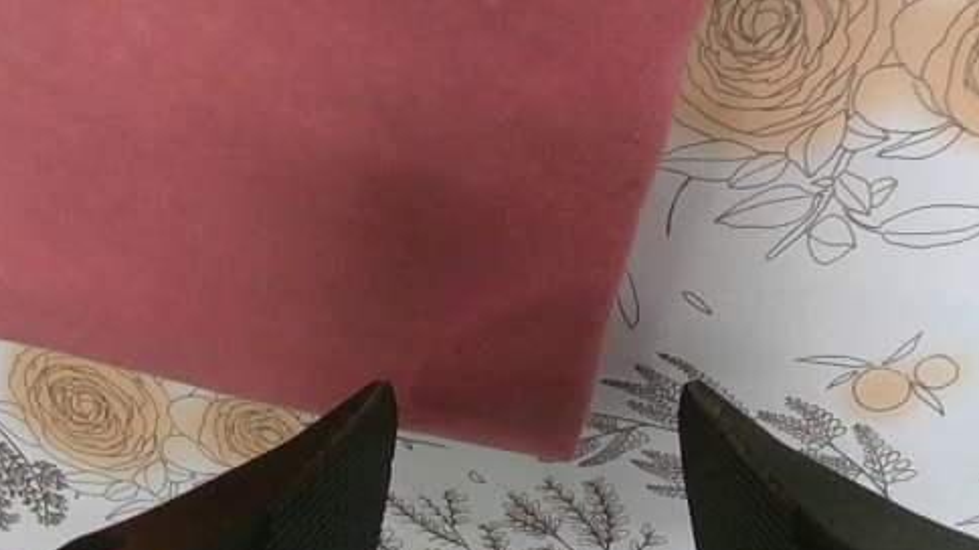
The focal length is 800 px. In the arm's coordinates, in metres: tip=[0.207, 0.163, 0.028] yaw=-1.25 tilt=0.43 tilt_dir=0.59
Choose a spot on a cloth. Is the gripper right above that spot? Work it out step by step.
Cloth: at (284, 96)
Going straight down, the gripper lands at: (544, 364)
Error right in the image ≈ -0.043 m
Error up in the image ≈ 0.055 m
Image right, in the arm's axes = (cos(yaw), sin(yaw)) = (cos(-1.25), sin(-1.25)) = (0.315, -0.949)
Image up, in the arm's axes = (-sin(yaw), cos(yaw)) = (0.949, 0.315)
Move = error right × image right + error up × image up = -0.043 × (0.315, -0.949) + 0.055 × (0.949, 0.315) = (0.039, 0.058) m
Goal = tip + move = (0.207, 0.163) + (0.039, 0.058) = (0.246, 0.221) m
Length of the move = √(0.039² + 0.058²) = 0.070 m
Lined up (within 0.02 m)? 0.070 ≥ 0.02, so no
